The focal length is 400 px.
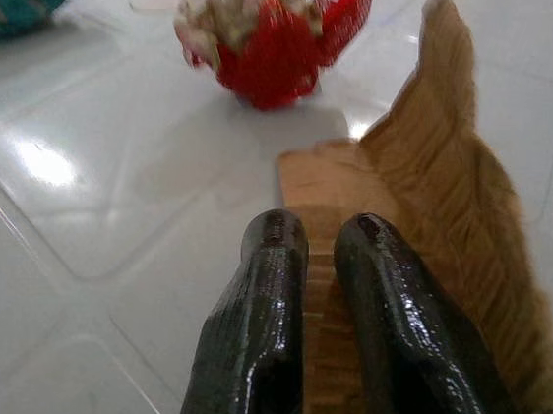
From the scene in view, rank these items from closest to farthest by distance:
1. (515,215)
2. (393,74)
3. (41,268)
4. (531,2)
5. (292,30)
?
(515,215) → (41,268) → (292,30) → (393,74) → (531,2)

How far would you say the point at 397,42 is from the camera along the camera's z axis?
8.93 inches

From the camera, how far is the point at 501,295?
8.7cm

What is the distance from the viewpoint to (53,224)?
143mm

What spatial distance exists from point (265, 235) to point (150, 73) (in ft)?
0.551

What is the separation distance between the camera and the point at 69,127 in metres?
0.187

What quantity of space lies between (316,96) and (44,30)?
0.204 metres

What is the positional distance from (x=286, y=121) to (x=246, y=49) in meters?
0.036

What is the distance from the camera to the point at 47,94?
21.1cm

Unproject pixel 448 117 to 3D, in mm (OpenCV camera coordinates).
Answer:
(55, -28, 123)

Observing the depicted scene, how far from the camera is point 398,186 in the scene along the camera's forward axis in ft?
0.449

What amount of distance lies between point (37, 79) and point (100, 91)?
0.046 m

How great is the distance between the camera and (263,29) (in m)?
0.154

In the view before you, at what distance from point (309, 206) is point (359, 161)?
33 millimetres

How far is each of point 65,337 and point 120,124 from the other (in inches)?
4.15

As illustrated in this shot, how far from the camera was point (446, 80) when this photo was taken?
0.401 ft

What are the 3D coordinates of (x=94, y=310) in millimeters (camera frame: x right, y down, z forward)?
(-52, 30, 117)

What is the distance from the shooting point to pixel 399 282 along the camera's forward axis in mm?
68

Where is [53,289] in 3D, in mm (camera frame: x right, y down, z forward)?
(-67, 25, 123)

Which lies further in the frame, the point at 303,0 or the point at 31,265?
the point at 303,0

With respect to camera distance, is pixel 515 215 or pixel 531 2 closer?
pixel 515 215

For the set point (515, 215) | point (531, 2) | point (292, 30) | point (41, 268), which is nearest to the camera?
point (515, 215)
